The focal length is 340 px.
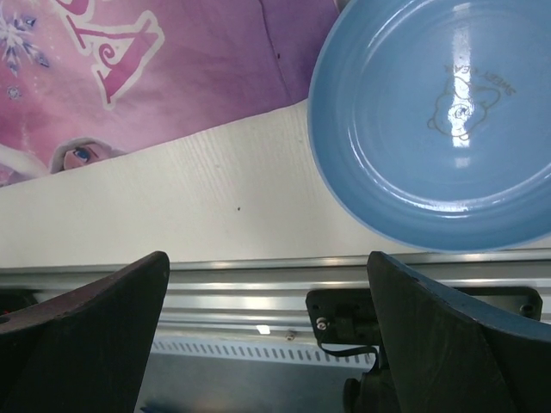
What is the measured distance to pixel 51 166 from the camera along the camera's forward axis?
32.6 cm

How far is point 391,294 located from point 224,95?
0.189 metres

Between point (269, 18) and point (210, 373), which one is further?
point (210, 373)

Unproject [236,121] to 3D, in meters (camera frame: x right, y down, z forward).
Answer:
(-0.031, -0.068, 0.264)

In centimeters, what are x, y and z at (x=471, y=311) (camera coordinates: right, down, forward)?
(4.8, 2.5, 8.2)

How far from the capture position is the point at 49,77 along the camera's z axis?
0.276 m

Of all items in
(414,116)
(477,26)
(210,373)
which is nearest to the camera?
(477,26)

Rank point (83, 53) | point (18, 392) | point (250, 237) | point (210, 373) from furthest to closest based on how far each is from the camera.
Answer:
point (210, 373), point (250, 237), point (83, 53), point (18, 392)

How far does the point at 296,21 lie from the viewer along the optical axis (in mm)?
210

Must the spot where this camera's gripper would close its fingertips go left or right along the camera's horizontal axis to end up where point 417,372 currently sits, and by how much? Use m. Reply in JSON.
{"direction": "right", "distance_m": 0.046}

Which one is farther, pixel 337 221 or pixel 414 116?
pixel 337 221

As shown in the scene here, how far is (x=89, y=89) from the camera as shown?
0.274 meters

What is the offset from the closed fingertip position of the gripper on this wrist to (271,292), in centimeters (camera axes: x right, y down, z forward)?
(0.0, 6.7, 20.8)

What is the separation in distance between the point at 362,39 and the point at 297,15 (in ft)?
0.141

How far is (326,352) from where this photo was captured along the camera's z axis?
0.362m

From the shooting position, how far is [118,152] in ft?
0.979

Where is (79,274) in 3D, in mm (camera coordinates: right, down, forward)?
(-248, 82, 424)

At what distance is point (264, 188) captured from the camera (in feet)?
0.951

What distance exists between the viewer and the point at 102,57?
258 millimetres

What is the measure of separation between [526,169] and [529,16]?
0.307 ft

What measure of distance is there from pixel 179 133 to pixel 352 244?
17.5cm

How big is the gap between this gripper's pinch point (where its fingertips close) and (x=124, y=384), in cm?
7.1

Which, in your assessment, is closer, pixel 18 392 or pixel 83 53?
pixel 18 392

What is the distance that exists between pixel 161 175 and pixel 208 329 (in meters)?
0.208

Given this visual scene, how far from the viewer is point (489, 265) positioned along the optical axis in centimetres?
28.9

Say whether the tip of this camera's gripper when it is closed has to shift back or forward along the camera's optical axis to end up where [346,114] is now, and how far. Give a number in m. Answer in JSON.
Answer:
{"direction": "forward", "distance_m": 0.082}

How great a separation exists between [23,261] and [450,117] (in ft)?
1.698
